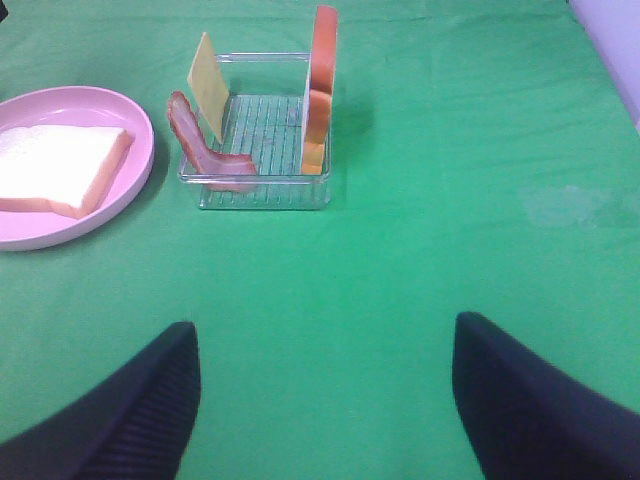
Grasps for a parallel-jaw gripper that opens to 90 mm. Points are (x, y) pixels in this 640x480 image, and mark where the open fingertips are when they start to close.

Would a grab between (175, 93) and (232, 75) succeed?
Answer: Yes

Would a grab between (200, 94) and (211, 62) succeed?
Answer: No

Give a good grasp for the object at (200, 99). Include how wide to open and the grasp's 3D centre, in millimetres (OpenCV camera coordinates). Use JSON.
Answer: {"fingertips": [[184, 84], [226, 73]], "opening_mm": 44, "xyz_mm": [-116, -146, 510]}

